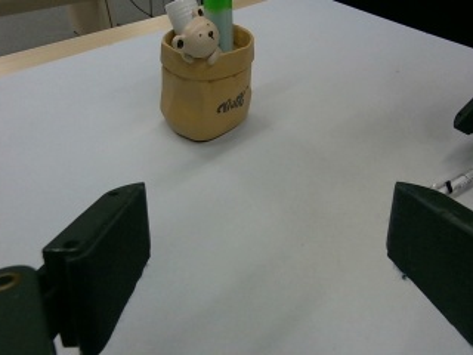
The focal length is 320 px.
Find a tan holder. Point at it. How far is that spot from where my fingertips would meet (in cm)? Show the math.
Where the fingertips would meet: at (270, 199), depth ≈ 11.4 cm
Tan holder: at (206, 90), depth ≈ 25.2 cm
Ahead = object depth − fingertip depth = 25.2 − 11.4 = 13.8 cm
Right of the fingertips ≈ -3.9 cm
Down from the fingertips ≈ -7.6 cm
Straight-line distance = √(ahead² + right² + down²) = √(13.8² + (-3.9)² + (-7.6)²) = 16.2 cm
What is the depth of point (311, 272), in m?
0.205
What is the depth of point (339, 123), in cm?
32.0
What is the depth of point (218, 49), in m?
0.236
